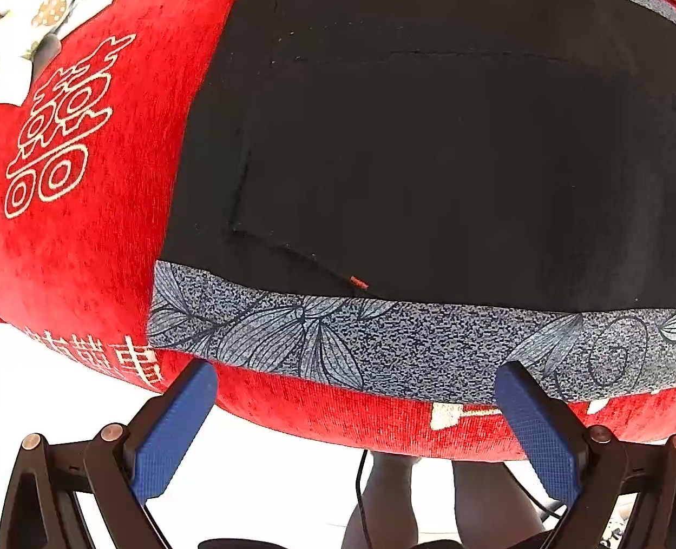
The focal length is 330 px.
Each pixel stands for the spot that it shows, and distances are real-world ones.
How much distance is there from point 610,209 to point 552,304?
63mm

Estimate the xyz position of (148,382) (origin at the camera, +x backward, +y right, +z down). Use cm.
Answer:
(-22.2, -14.9, 8.5)

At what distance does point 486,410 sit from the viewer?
0.527ft

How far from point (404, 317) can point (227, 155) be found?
0.422 feet

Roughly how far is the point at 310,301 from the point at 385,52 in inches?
5.52

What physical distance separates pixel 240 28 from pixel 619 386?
0.343m

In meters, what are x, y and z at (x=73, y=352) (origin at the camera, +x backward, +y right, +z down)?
(-0.235, -0.248, 0.075)

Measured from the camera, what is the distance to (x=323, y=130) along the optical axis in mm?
159

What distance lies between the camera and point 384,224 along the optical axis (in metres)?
0.149

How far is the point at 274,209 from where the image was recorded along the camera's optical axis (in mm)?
160

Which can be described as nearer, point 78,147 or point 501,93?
point 501,93

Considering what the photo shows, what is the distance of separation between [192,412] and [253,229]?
0.095m

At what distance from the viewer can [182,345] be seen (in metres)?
0.161

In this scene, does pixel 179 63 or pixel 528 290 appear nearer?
pixel 528 290

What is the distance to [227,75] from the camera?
186 mm

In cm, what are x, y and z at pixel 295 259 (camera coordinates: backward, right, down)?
(-15.7, -2.0, -0.7)

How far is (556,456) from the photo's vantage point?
0.063 meters

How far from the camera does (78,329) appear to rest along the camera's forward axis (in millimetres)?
213

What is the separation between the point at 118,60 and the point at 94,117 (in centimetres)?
6.1

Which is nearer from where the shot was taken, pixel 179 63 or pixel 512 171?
pixel 512 171

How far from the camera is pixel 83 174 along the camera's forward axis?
0.200m
